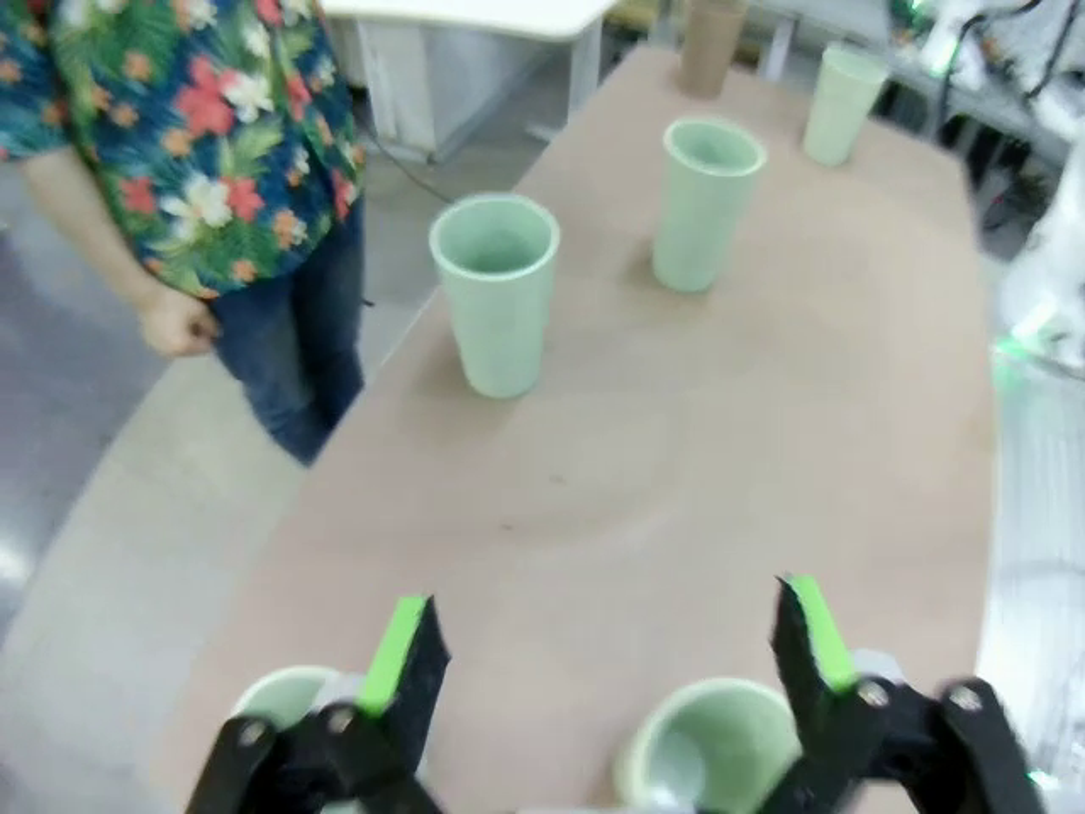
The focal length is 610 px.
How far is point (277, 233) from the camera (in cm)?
63.8
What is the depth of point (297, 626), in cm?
41.5
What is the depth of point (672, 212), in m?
0.527
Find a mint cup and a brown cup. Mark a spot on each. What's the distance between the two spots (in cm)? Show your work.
Mint cup: at (492, 241), depth: about 45.3 cm
Brown cup: at (695, 80), depth: about 79.7 cm
Difference across the image: about 45.1 cm
Depth difference = 79.7 - 45.3 = 34.4 cm
Straight-line distance = sqrt(difference across the image^2 + depth difference^2) = sqrt(45.1^2 + 34.4^2) = 56.7 cm
